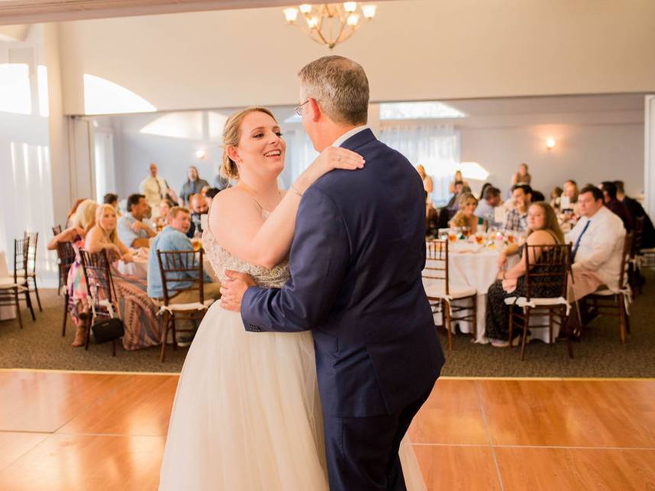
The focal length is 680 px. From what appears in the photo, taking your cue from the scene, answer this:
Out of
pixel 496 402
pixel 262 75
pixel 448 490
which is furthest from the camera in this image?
pixel 262 75

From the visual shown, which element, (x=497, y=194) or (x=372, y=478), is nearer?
(x=372, y=478)

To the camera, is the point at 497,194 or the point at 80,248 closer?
the point at 80,248

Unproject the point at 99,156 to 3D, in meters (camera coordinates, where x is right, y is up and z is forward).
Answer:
(-5.61, 2.20, 16.61)

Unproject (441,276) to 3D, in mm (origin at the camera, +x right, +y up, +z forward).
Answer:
(1039, -284, 6215)

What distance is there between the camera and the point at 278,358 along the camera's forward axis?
2.01 metres

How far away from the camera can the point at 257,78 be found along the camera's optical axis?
10.2 meters

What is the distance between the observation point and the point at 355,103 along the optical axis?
5.76 ft

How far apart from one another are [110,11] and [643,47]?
7.81 meters

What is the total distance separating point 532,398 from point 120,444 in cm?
250

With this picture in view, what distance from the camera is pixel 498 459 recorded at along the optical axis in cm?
334

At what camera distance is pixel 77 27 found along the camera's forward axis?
34.2 ft

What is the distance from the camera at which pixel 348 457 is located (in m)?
1.83

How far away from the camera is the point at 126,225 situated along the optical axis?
7664mm

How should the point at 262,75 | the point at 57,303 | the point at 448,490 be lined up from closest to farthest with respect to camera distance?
the point at 448,490, the point at 57,303, the point at 262,75

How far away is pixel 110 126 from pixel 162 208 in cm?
901

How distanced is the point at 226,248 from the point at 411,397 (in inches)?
27.2

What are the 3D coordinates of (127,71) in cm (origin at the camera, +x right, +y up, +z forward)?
(-308, 268, 1040)

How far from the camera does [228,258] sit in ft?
6.79

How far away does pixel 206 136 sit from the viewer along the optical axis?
56.6 ft

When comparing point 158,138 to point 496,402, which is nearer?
point 496,402

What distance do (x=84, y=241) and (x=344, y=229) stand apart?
17.0ft

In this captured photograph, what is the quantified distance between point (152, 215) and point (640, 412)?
9749 mm
